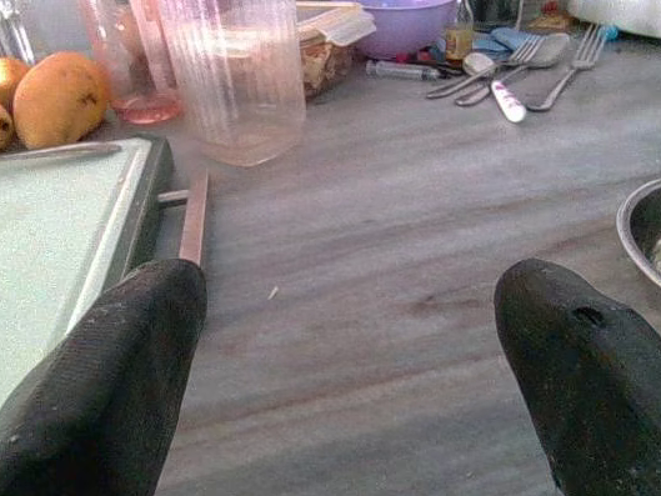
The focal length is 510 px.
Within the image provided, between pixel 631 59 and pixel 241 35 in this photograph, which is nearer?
pixel 241 35

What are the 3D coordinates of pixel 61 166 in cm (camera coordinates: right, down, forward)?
(-17.8, -5.4, 33.4)

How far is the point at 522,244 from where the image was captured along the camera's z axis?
257 mm

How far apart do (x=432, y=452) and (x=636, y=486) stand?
111 mm

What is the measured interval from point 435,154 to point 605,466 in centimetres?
30.4

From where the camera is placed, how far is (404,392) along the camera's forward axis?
0.184 metres

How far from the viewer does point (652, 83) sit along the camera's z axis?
44.6 cm

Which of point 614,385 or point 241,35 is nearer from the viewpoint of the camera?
point 614,385

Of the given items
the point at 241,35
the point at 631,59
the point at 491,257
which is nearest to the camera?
the point at 491,257

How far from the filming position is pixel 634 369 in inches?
2.48

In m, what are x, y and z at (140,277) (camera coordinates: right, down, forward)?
(-0.032, 0.005, 0.085)

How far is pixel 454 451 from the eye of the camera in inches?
6.45

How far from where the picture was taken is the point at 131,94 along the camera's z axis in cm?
44.3

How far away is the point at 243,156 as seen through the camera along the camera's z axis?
0.355m

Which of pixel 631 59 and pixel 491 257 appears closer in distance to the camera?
pixel 491 257

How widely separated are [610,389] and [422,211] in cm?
22.9

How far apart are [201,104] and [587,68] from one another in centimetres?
36.6

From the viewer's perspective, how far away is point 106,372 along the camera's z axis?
62mm

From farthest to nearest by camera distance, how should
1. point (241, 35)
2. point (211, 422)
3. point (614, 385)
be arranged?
point (241, 35), point (211, 422), point (614, 385)

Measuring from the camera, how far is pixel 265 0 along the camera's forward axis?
1.045ft

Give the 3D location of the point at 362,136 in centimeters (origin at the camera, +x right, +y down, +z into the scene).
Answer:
(2.5, -8.4, 38.7)

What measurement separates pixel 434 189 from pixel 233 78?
5.79 inches

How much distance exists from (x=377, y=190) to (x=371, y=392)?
0.516 ft
